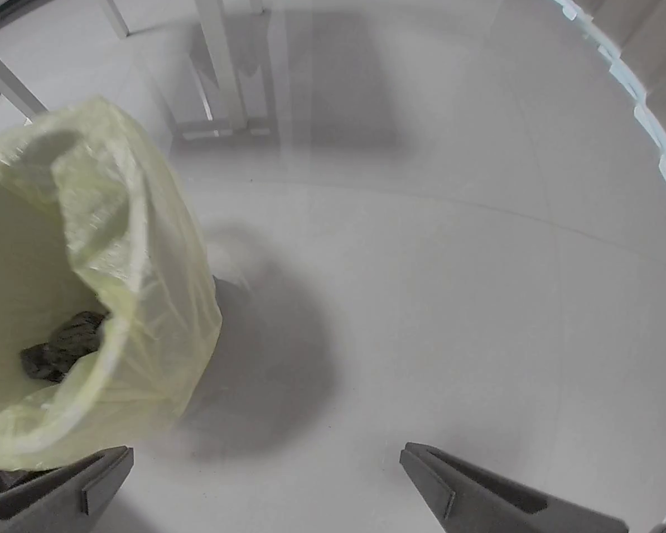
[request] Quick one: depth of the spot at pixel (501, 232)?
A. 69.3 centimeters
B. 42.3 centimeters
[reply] B
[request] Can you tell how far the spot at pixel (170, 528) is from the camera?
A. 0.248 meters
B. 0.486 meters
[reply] A
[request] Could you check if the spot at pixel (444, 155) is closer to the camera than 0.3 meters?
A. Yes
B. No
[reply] B
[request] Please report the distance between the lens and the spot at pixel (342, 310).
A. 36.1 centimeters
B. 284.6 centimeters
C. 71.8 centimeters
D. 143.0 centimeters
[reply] A
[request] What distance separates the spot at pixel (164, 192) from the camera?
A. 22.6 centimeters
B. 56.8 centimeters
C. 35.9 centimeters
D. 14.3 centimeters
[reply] D
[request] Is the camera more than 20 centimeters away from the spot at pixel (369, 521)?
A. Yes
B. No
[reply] A
